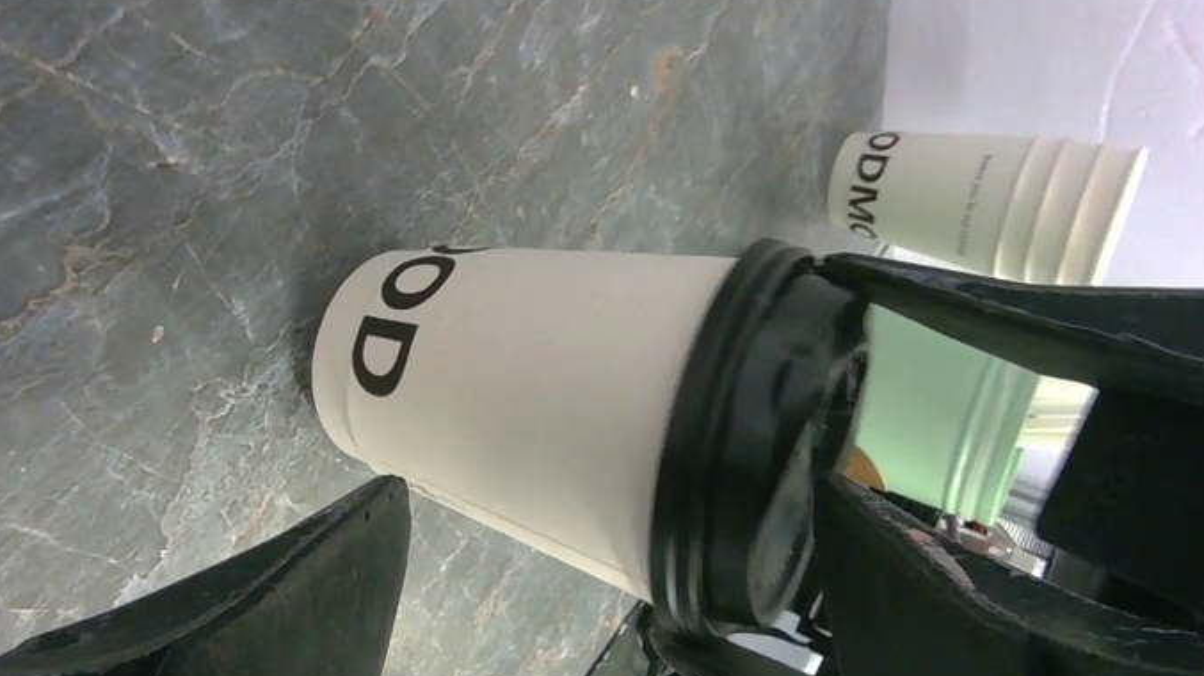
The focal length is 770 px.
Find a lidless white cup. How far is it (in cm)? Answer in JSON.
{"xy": [1005, 205], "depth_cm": 42.7}
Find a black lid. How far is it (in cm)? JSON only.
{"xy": [763, 406], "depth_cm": 14.0}
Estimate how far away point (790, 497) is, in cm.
15.0
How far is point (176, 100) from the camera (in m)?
0.158
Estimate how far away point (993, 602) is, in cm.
8.3
